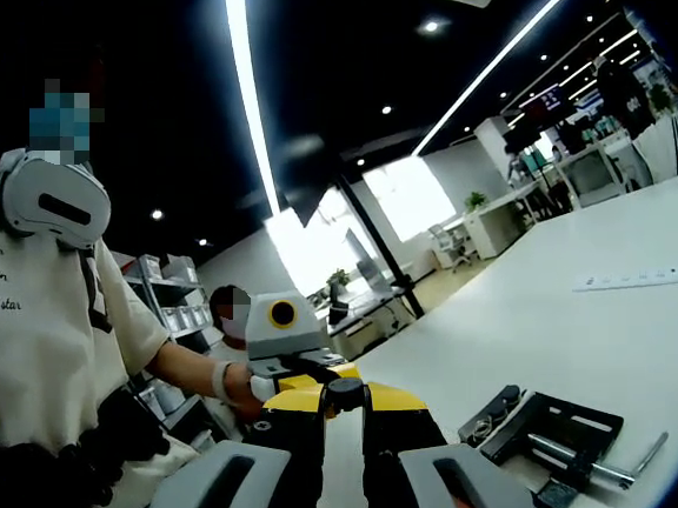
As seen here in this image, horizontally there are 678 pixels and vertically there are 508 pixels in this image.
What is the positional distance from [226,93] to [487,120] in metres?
4.838

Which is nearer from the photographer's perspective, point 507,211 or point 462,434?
point 462,434

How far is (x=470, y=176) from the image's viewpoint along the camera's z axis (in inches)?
196.87

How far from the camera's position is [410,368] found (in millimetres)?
470

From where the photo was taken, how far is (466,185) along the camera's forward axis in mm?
4973

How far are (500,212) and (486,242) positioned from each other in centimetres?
58.2

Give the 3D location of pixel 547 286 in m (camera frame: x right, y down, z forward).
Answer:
(0.459, 0.063, 0.403)

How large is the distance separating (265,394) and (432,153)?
596.3cm

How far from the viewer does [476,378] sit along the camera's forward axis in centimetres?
31.2

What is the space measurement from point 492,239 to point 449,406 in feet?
12.078

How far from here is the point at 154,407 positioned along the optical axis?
107.2 centimetres

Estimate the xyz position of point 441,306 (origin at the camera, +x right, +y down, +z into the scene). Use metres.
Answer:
(0.325, 0.162, 0.727)

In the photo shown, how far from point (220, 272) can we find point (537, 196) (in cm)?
576.9

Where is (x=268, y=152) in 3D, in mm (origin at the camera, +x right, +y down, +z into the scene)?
(-807, -1191, 2652)

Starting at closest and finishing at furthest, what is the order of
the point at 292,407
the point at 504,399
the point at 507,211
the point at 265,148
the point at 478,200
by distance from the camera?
the point at 292,407 < the point at 504,399 < the point at 265,148 < the point at 507,211 < the point at 478,200

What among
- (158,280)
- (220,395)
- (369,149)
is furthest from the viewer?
(369,149)

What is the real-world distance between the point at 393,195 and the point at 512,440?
17.037 ft

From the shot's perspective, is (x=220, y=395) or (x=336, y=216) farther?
(x=336, y=216)

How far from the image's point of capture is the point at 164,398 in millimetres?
1224

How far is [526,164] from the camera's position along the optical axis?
9.678 ft

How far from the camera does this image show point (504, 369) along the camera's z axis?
0.285 meters

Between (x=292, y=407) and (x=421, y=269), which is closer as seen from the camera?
(x=292, y=407)

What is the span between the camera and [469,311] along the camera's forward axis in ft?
1.870
